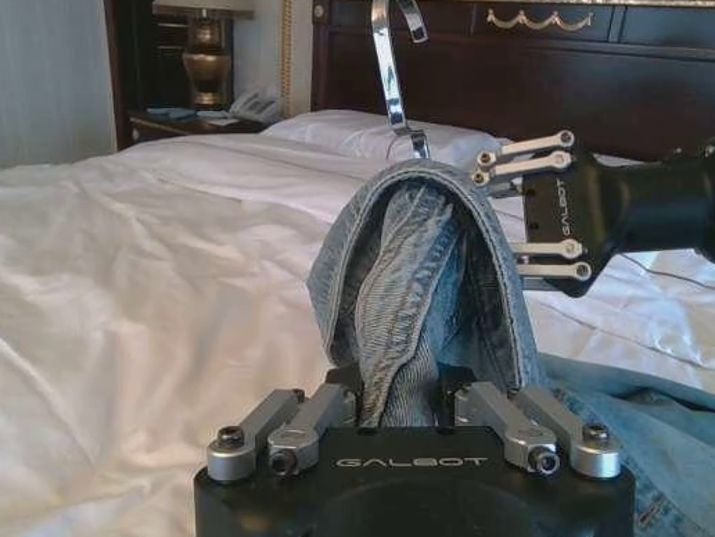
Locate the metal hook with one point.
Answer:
(387, 54)

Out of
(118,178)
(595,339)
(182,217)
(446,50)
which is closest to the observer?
(595,339)

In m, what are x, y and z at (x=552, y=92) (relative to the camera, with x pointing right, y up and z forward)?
(0.637, 0.577, 1.763)

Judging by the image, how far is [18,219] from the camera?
993 millimetres

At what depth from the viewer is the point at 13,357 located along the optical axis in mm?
586

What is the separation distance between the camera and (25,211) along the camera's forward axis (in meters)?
1.05

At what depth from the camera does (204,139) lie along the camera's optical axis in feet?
5.00

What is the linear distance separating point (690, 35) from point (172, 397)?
1.65 m

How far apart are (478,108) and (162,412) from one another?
5.525 ft

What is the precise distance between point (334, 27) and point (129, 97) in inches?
69.88

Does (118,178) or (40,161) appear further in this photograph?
(40,161)

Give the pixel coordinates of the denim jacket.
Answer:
(426,280)

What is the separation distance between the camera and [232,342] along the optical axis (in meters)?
0.67

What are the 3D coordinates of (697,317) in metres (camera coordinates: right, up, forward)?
(0.485, -0.069, 0.770)

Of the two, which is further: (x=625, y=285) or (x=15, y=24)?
(x=15, y=24)

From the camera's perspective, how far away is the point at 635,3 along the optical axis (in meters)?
1.54

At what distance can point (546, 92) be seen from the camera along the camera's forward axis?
1.77 m

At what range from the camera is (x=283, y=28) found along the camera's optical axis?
2.41 metres

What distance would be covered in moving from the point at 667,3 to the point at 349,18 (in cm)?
113.6
